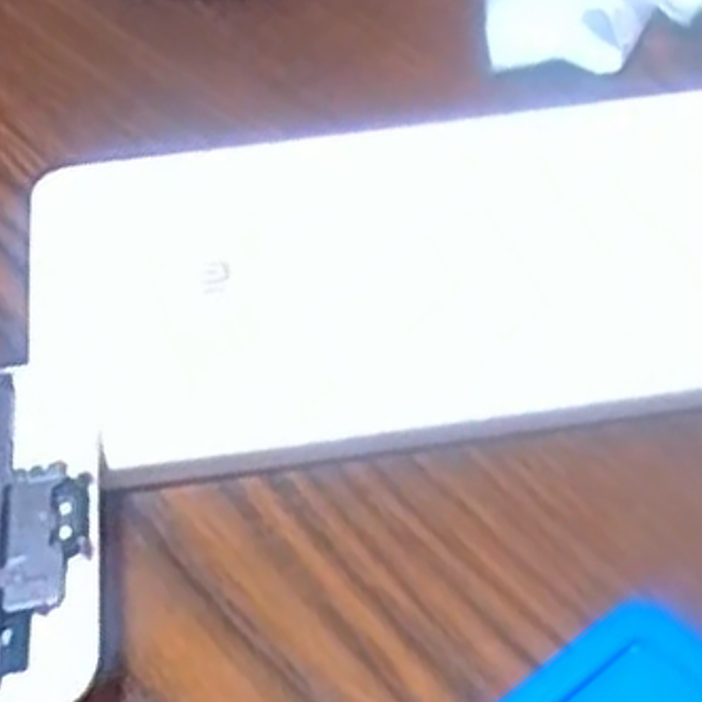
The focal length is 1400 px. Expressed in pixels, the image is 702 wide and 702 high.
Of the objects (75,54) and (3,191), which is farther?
(75,54)

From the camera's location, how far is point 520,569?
0.696 feet

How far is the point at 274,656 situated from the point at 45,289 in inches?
3.36

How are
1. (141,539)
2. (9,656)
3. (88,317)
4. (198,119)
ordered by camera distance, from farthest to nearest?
(198,119) > (88,317) > (141,539) > (9,656)

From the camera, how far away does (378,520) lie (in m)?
0.220

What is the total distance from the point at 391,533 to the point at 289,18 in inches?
5.80

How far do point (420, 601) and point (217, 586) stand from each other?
0.030 metres

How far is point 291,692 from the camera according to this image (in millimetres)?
200

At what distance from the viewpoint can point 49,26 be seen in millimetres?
319

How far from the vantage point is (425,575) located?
0.213 m

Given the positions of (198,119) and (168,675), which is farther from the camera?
(198,119)

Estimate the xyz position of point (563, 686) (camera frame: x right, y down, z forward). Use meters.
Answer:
(0.029, 0.046, 0.196)

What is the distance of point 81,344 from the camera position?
0.253m

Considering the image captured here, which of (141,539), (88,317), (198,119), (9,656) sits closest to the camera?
(9,656)

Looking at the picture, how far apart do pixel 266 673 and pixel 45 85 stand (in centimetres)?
15.6

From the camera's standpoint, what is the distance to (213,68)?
0.306 metres

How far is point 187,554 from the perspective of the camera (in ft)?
0.707

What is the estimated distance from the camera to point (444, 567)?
0.214 metres

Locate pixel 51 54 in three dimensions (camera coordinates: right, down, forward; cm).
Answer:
(-6.8, -6.7, 31.2)

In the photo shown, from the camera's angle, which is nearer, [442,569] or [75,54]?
[442,569]

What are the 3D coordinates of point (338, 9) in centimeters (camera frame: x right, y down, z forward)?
(-0.3, -7.9, 32.2)

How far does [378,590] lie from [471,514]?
0.79 inches

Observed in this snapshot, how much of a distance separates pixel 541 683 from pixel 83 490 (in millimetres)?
72
